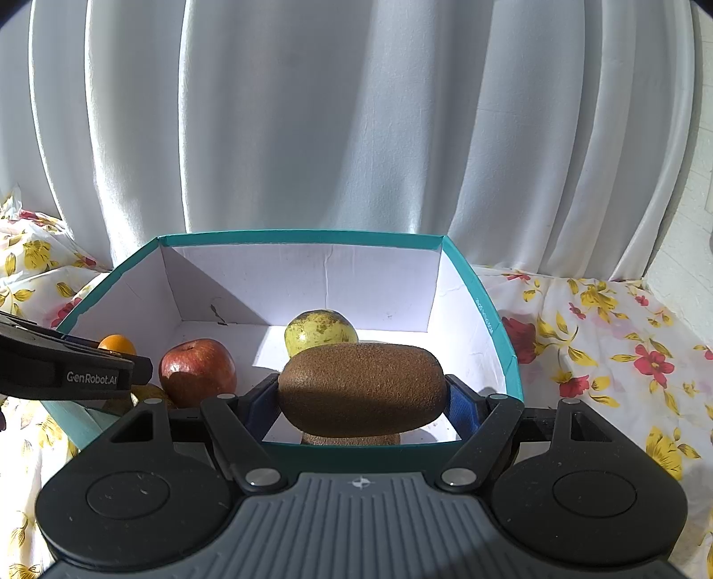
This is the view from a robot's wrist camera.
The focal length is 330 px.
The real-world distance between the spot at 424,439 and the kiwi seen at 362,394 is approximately 142 mm.
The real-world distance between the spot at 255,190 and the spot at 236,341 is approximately 183 mm.
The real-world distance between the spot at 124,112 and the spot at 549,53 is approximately 511 mm.
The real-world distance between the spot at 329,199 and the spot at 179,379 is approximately 273 mm.
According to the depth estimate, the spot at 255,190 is 373 mm from the camera.
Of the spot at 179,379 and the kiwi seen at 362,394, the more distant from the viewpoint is the spot at 179,379.
